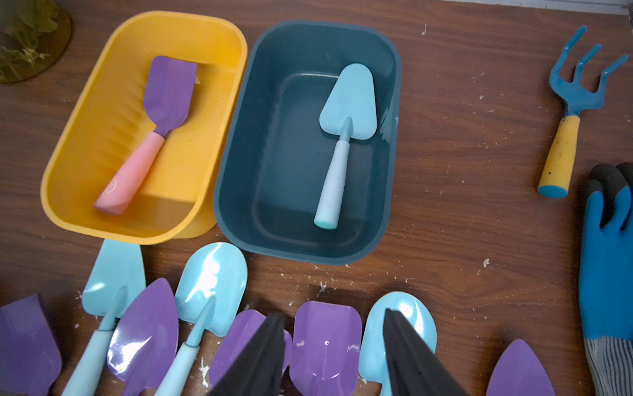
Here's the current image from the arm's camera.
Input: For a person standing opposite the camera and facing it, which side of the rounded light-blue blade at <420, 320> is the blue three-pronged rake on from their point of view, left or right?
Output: Left.
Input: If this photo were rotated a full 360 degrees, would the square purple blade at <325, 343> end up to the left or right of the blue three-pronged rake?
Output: Left.
